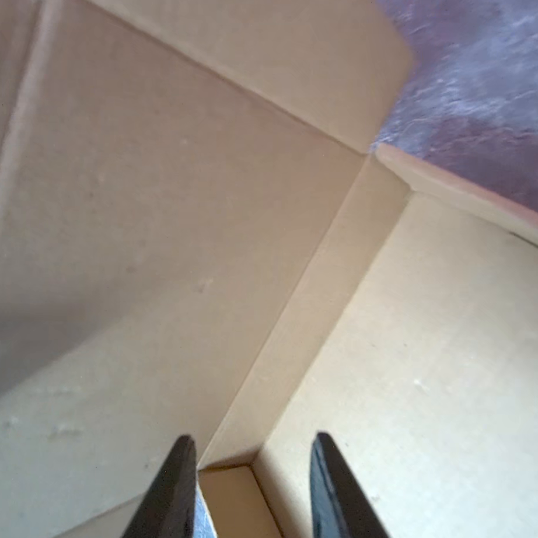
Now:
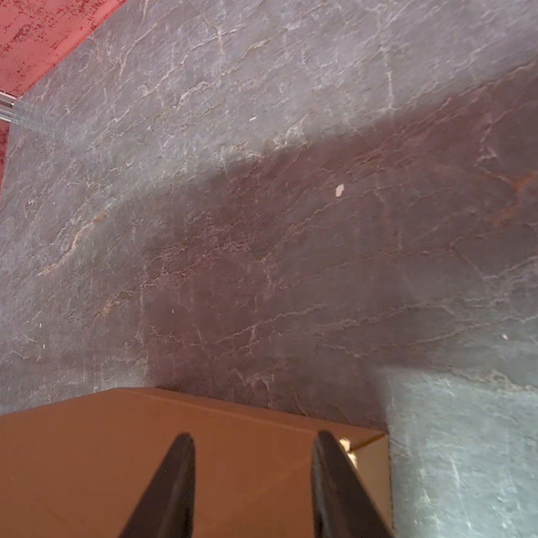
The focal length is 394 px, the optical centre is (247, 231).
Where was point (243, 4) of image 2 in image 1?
out of view
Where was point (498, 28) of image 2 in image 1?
out of view
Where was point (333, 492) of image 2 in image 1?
on the gripper
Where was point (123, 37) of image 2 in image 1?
out of view
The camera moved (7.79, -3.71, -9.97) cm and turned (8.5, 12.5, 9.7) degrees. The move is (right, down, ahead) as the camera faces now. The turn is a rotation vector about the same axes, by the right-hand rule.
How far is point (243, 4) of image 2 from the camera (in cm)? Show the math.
In image 1: out of view, so can't triangulate
Depth ≈ 33.4 cm
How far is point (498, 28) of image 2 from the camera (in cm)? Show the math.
In image 1: out of view, so can't triangulate
Depth ≈ 19.8 cm
